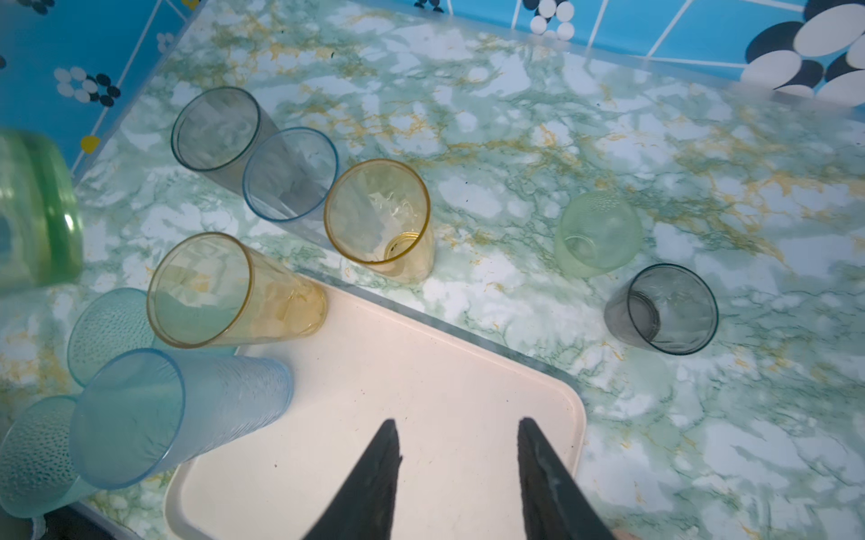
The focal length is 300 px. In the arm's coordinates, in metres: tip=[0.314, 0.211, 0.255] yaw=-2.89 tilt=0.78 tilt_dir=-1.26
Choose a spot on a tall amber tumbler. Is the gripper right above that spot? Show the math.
Tall amber tumbler: pixel (241, 313)
Spot straight below the gripper: (461, 389)
Error right in the image: about -0.159 m
Error up in the image: about 0.053 m
Image right, in the arm's axes = (cos(yaw), sin(yaw)) = (cos(-2.89), sin(-2.89)) = (-0.969, -0.249)
Image up, in the arm's axes = (-sin(yaw), cos(yaw)) = (0.249, -0.969)
Move = error right * image right + error up * image up = -0.159 * (-0.969, -0.249) + 0.053 * (0.249, -0.969) = (0.167, -0.012) m
New position = tip + move = (0.314, 0.211) + (0.167, -0.012) = (0.481, 0.199) m
Distance to move = sqrt(0.167^2 + (-0.012)^2) = 0.167 m
Lined up (within 0.02 m)? 0.167 >= 0.02, so no
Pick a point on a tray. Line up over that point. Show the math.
Tray: pixel (376, 368)
Spot straight below the gripper: (461, 389)
Error right in the image: about -0.095 m
Error up in the image: about 0.019 m
Image right, in the arm's axes = (cos(yaw), sin(yaw)) = (cos(-2.89), sin(-2.89)) = (-0.969, -0.249)
Image up, in the arm's axes = (-sin(yaw), cos(yaw)) = (0.249, -0.969)
Move = error right * image right + error up * image up = -0.095 * (-0.969, -0.249) + 0.019 * (0.249, -0.969) = (0.097, 0.005) m
New position = tip + move = (0.314, 0.211) + (0.097, 0.005) = (0.411, 0.216) m
Distance to move = sqrt(0.097^2 + 0.005^2) = 0.097 m
Already lined up (within 0.02 m)? 0.097 >= 0.02, so no
